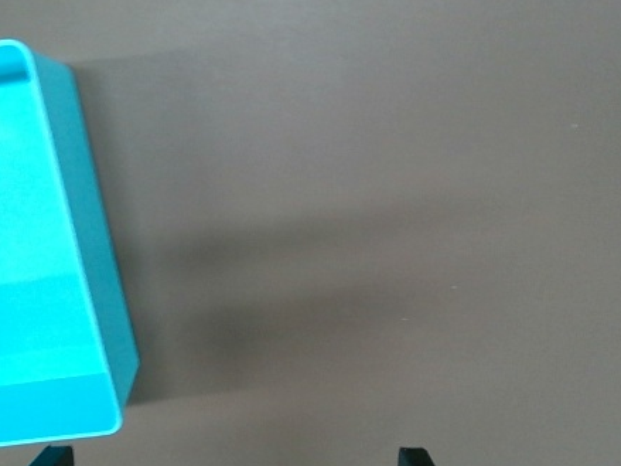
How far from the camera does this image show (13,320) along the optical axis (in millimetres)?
520

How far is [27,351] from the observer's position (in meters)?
0.53

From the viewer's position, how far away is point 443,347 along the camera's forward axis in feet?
1.81

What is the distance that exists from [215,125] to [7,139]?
190 millimetres

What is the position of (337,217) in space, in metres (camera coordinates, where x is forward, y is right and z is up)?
(0.517, 0.024, 0.014)

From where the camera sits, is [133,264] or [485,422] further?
[485,422]

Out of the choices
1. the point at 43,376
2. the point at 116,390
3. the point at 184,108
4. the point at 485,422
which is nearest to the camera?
the point at 116,390

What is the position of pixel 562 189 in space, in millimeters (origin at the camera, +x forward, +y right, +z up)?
(523, 232, 40)

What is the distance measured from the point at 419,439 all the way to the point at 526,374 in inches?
5.06

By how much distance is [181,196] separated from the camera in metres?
0.50

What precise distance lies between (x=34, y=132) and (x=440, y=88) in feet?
1.20

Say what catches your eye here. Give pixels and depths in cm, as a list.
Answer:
- bin (95,240): 45.9 cm

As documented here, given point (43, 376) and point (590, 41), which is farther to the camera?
point (43, 376)

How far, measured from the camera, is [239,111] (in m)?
0.49

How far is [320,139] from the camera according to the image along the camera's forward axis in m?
0.50

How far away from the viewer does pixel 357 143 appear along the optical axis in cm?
50.2

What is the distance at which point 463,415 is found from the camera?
57.2 cm

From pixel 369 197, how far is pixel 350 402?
0.699 ft
